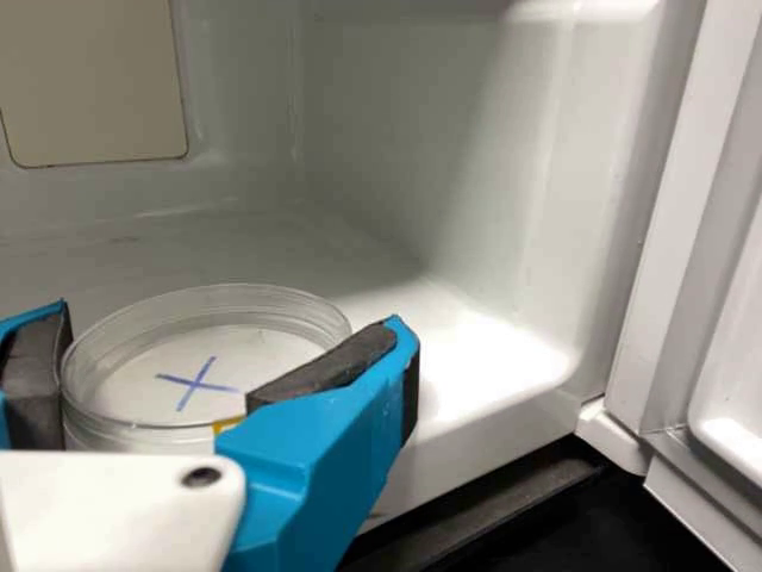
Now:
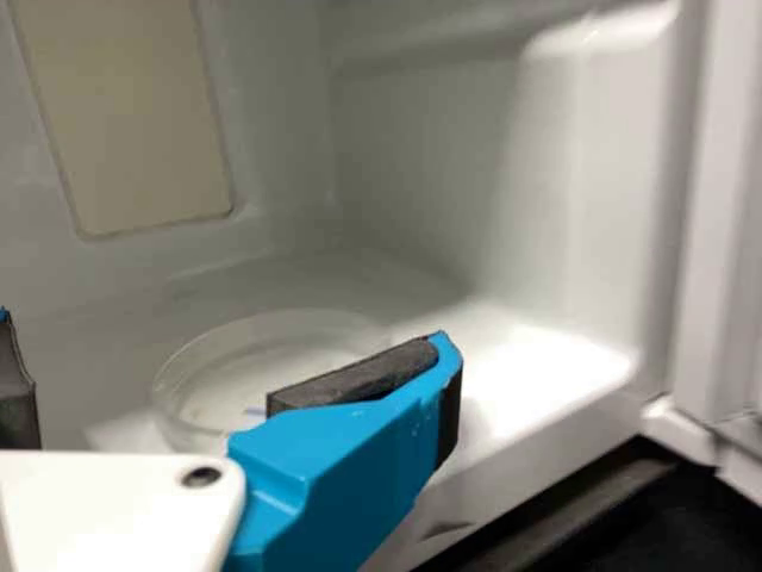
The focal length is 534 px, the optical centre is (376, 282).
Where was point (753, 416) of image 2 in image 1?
[682, 431]
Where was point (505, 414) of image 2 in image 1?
[435, 404]
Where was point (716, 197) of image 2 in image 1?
[678, 204]
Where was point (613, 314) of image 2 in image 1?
[560, 311]
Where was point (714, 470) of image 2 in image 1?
[642, 479]
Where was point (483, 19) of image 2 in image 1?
out of view
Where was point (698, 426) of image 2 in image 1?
[628, 434]
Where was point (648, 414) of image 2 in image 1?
[581, 415]
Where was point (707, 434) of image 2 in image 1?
[637, 443]
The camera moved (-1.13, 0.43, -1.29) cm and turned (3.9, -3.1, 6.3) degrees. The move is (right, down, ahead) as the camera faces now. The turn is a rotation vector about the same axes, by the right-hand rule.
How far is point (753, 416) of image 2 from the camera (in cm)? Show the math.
In image 1: (682, 431)
Lens distortion: small
Corrected for the turn = (682, 431) rotated by (-3.9, 3.1, -6.3) degrees = (746, 438)
Parallax in y = 438 − 416 = 22 px
Pixels from centre = 438 − 282 = 156 px
Depth = (focal length × move down − pixels from centre × move ahead) ÷ parallax = (534 × 0.43 − 156 × (-1.29)) ÷ 22 = (229.62 − (-201.24)) ÷ 22 = 430.86 ÷ 22 = 19.6 cm
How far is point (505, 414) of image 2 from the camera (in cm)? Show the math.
In image 1: (435, 404)
Lens distortion: small
Corrected for the turn = (435, 404) rotated by (-3.9, 3.1, -6.3) degrees = (481, 435)
Parallax in x = 481 − 505 = -24 px
Pixels from centre = 481 − 376 = 105 px
Depth = (focal length × move right − pixels from centre × move ahead) ÷ parallax = (534 × (-1.13) − 105 × (-1.29)) ÷ (-24) = (-603.42 − (-135.45)) ÷ (-24) = -467.97 ÷ (-24) = 19.5 cm
